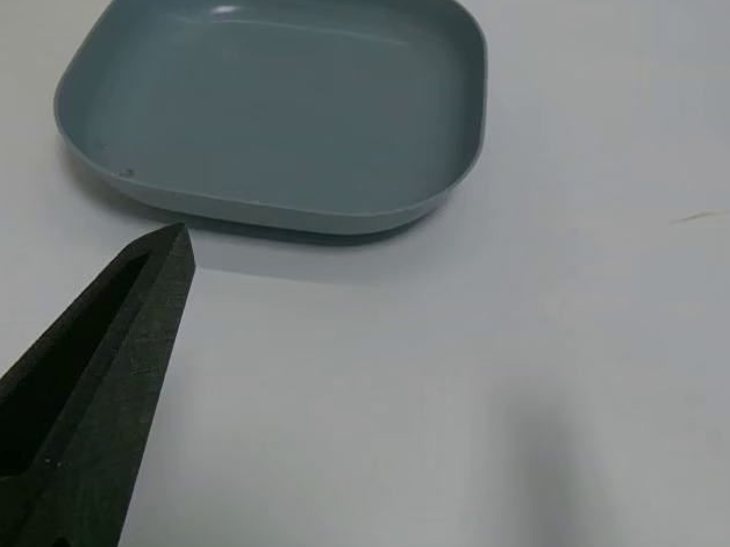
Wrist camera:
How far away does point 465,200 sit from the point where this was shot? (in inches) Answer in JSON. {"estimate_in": 10}
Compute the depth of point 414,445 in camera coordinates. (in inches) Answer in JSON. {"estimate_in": 8}
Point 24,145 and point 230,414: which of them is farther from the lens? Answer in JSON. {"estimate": "point 24,145"}
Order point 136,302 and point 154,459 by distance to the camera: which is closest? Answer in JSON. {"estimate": "point 136,302"}
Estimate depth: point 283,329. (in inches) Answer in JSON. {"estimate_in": 8}
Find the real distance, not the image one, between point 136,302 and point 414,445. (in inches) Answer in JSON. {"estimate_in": 4}
